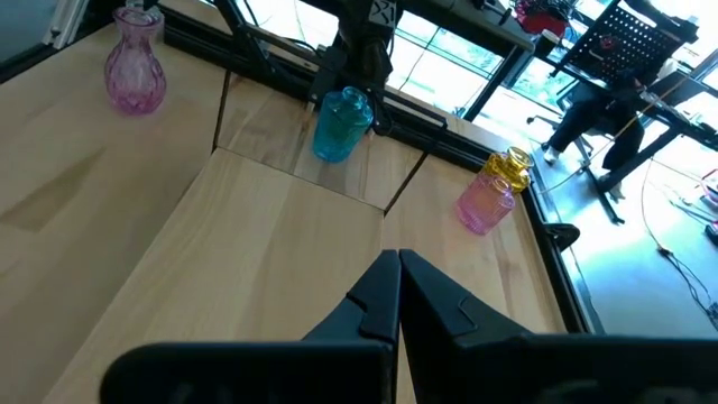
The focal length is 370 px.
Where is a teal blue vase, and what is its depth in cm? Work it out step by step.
Pixel: (344, 113)
Endpoints: (330, 162), (355, 87)
Span in the image = √((355 - 330)² + (162 - 87)²) = 79 px
Physical span ≈ 10.6 cm
Distance = focal length · physical span / span in the image = 370 · 10.6 / 79 = 49.6 cm
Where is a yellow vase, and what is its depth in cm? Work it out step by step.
Pixel: (507, 166)
Endpoints: (491, 155), (529, 178)
Span in the image = √((529 - 491)² + (178 - 155)²) = 44 px
Physical span ≈ 6.7 cm
Distance = focal length · physical span / span in the image = 370 · 6.7 / 44 = 56.3 cm
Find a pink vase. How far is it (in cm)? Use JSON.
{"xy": [136, 82], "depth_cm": 39.3}
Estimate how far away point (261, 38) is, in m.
0.532
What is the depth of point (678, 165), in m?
3.793
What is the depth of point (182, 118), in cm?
45.7
